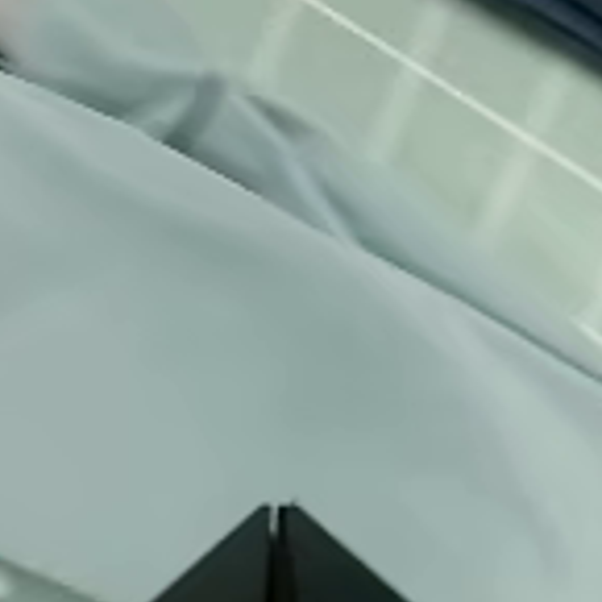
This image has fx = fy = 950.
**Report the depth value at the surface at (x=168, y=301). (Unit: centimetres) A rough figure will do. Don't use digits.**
forty-two centimetres

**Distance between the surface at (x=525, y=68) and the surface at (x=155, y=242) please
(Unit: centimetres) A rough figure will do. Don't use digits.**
twenty-five centimetres

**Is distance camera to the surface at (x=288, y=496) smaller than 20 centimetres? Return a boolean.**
false

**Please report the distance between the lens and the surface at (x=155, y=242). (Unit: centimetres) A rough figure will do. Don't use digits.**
forty-two centimetres

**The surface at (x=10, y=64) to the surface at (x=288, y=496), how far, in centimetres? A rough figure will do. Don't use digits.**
twenty-three centimetres

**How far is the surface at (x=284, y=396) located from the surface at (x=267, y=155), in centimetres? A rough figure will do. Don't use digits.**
twelve centimetres

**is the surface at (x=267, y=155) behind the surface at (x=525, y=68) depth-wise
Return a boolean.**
false

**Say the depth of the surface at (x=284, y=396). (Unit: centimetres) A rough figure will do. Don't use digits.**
forty-three centimetres

